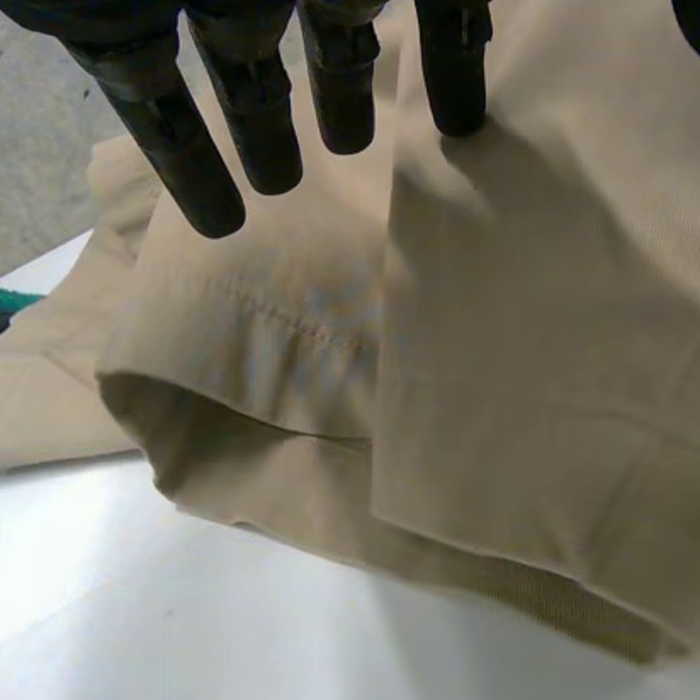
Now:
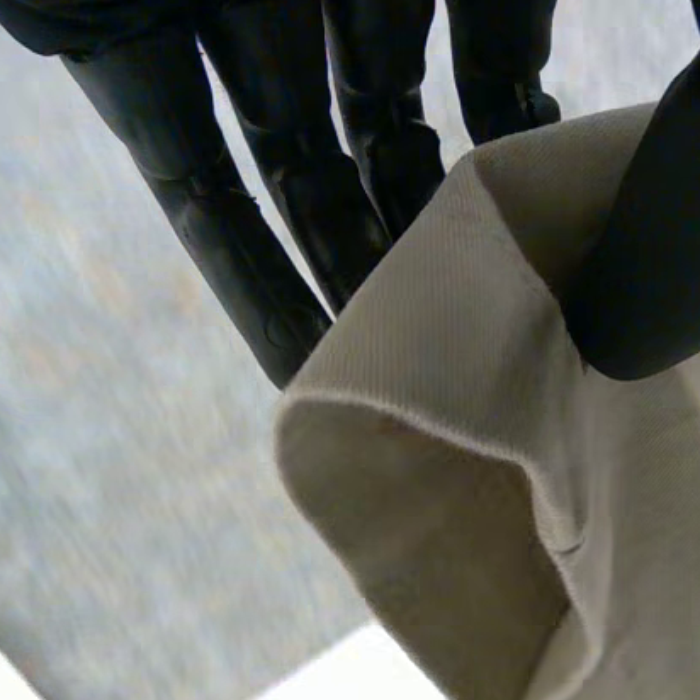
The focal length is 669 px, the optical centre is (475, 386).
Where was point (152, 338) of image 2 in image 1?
out of view
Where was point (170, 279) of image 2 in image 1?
out of view
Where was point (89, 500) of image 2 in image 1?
out of view
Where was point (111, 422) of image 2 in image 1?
out of view
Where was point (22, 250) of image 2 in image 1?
out of view
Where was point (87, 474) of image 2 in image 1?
out of view
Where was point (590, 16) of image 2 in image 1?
out of view
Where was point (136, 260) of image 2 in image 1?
out of view
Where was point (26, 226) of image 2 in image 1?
out of view
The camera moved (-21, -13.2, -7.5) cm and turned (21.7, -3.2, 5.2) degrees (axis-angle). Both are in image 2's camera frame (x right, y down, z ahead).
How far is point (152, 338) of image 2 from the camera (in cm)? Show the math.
Same point in image 1: out of view, so can't triangulate
Depth by eye ≈ 64.3 cm
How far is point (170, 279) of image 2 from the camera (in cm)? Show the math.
Same point in image 1: out of view, so can't triangulate
Depth by eye ≈ 63.9 cm
